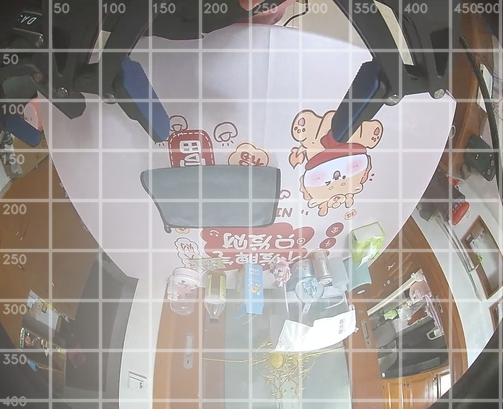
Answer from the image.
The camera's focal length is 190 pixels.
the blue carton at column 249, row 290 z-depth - 55.7 cm
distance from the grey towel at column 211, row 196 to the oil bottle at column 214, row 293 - 36.8 cm
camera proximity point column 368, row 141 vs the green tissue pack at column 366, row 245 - point column 368, row 141
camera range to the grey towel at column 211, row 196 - 42.8 cm
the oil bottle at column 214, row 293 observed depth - 58.7 cm
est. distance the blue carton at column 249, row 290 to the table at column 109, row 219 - 50.3 cm
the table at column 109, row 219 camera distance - 49.3 cm
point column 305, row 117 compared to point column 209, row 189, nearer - point column 305, row 117
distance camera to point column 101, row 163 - 36.7 cm
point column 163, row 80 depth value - 27.2 cm
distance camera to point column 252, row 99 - 30.8 cm
